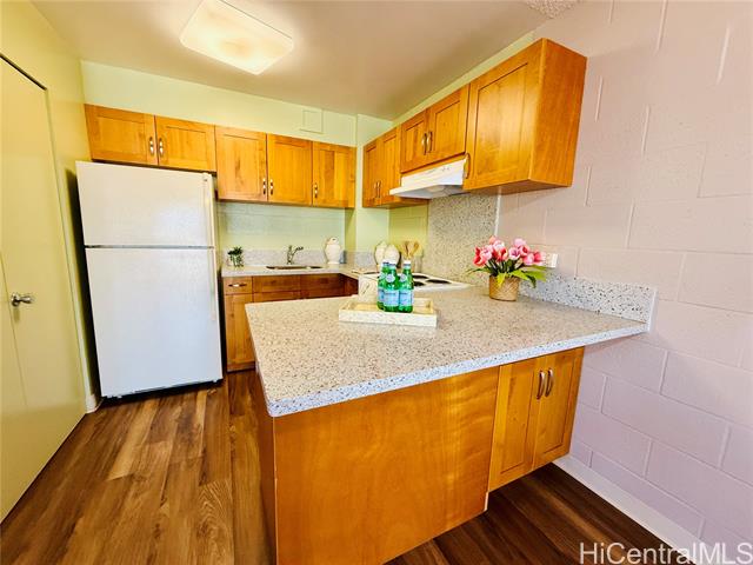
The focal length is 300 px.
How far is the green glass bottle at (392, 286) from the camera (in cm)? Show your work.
Endpoints: (391, 262), (391, 312)
Real span ≈ 22.0 cm
Span in pixels = 312 - 262 = 50 px
Depth = focal length * real span / span in pixels = 300 * 22.0 / 50 = 132.0 cm
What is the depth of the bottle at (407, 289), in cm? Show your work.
Endpoints: (407, 260), (405, 312)
Real span ≈ 23.4 cm
Span in pixels = sqrt((407 - 405)^2 + (312 - 260)^2) = 52 px
Depth = focal length * real span / span in pixels = 300 * 23.4 / 52 = 135.0 cm
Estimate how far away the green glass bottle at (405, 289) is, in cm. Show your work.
Endpoints: (406, 260), (406, 312)
Real span ≈ 23.2 cm
Span in pixels = 312 - 260 = 52 px
Depth = focal length * real span / span in pixels = 300 * 23.2 / 52 = 133.8 cm
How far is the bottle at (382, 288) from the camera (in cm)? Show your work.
Endpoints: (384, 260), (379, 308)
Real span ≈ 22.1 cm
Span in pixels = sqrt((384 - 379)^2 + (308 - 260)^2) = 48 px
Depth = focal length * real span / span in pixels = 300 * 22.1 / 48 = 138.1 cm
